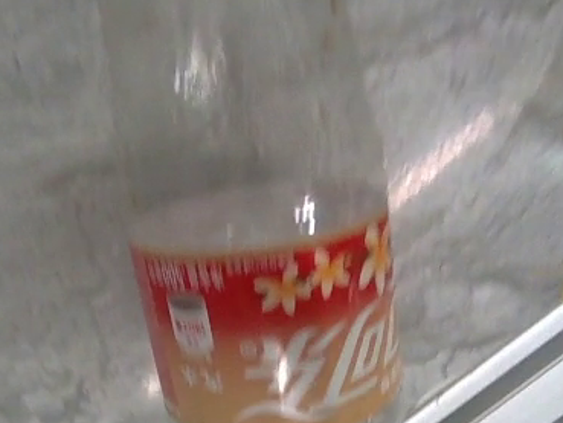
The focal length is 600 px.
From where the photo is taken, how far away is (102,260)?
0.172 m

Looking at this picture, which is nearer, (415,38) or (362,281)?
(362,281)

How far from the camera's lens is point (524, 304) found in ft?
0.651

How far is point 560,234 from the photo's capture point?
195mm

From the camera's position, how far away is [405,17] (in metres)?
0.172

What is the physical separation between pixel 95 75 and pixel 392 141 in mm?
86

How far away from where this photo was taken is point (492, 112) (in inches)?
7.17

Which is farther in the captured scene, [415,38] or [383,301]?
[415,38]

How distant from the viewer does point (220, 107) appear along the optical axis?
0.169 meters

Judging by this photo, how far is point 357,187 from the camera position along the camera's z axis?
18.0cm

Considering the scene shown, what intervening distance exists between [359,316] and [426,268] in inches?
2.65

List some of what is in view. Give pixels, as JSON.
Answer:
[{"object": "red-labelled bottle", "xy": [272, 351]}]

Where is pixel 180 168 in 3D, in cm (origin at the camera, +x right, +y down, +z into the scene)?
(-2.9, -1.2, 17.1)

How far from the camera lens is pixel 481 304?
0.643 ft

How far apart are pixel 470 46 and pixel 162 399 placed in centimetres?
14.0

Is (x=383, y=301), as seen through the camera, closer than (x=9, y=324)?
Yes

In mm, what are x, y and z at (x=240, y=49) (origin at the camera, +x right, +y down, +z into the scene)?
(-11, -44, 166)

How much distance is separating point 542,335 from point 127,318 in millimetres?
137
